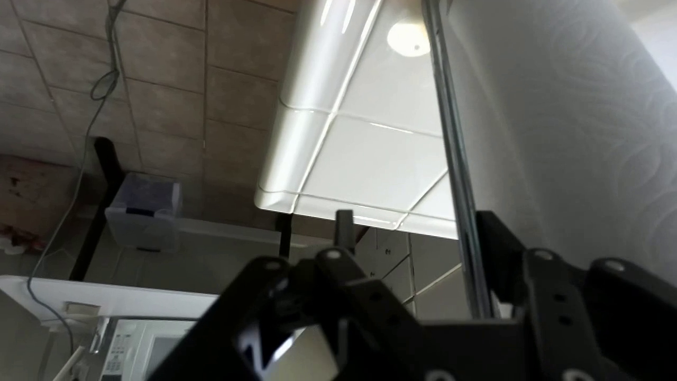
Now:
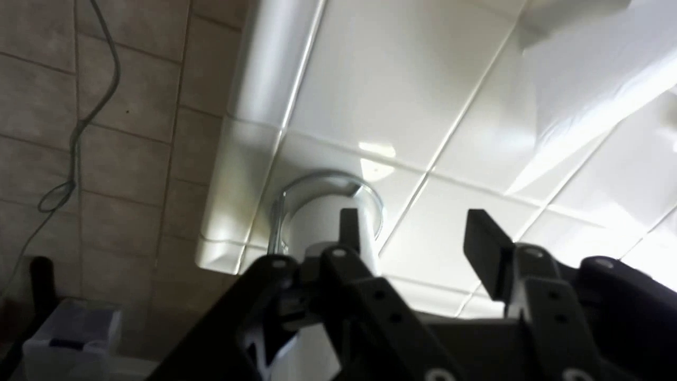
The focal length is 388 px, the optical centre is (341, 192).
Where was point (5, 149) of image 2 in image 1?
[46, 37]
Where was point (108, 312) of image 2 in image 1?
[168, 184]
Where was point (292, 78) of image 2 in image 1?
[343, 73]
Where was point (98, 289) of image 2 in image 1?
[156, 165]
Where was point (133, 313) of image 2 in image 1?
[189, 185]
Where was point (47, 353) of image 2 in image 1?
[125, 217]
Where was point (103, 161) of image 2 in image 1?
[141, 48]
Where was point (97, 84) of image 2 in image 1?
out of view
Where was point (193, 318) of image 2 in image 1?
[243, 190]
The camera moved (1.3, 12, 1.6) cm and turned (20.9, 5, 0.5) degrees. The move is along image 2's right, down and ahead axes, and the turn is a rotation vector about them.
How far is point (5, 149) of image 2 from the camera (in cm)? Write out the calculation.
In image 1: (46, 37)
Lens distortion: small
With the camera's turn undone = (46, 37) rotated by (-20.9, -5, -0.5) degrees = (13, 184)
Parallax in y = 184 - 149 = 35 px
Pixels from centre = 184 - 192 = -8 px
Depth = (focal length * move down - pixels from centre * move ahead) / parallax = (388 * 12 - (-8) * 1.6) / 35 = (4656 - (-12.8)) / 35 = 4668.8 / 35 = 133.4 cm
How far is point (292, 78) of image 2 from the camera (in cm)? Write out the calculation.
In image 1: (343, 73)
Lens distortion: small
With the camera's turn undone = (343, 73) rotated by (-20.9, -5, -0.5) degrees = (309, 218)
Parallax in y = 218 - 78 = 140 px
Pixels from centre = 218 - 192 = 26 px
Depth = (focal length * move down - pixels from centre * move ahead) / parallax = (388 * 12 - 26 * 1.6) / 140 = (4656 - 41.6) / 140 = 4614.4 / 140 = 33.0 cm
